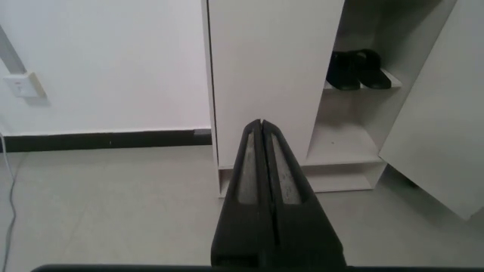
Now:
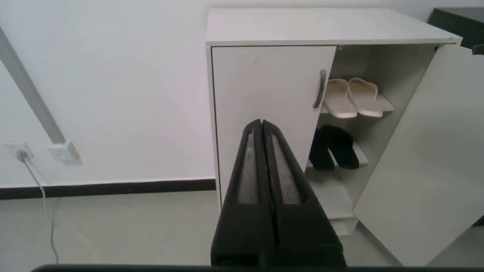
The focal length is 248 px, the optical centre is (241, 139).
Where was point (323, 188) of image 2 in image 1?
[339, 133]
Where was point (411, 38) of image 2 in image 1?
out of view
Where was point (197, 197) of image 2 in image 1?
[189, 151]
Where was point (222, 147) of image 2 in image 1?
[216, 27]
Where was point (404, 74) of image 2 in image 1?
out of view
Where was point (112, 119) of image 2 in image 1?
[82, 40]
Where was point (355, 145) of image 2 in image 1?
[383, 68]
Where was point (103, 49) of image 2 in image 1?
out of view
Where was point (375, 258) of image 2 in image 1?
[406, 214]
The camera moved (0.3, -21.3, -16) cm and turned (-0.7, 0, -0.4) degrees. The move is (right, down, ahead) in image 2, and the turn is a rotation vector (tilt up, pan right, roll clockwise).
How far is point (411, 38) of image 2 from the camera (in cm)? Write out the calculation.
Same point in image 1: out of view, so can't triangulate
Depth: about 45.7 cm
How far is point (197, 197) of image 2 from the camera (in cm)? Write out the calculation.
Same point in image 1: (189, 151)
Lens distortion: small
With the camera's turn undone = (189, 151) rotated by (0.7, 0, 0.4) degrees = (189, 148)
Shift in y = 148 - 197 = -49 px
Pixels from centre = 148 - 139 = 9 px
Depth = (focal length * move down - pixels from centre * move ahead) / shift = (248 * (-21.3) - 9 * (-16)) / (-49) = (-5282.4 - (-144)) / (-49) = -5138.4 / (-49) = 104.9 cm
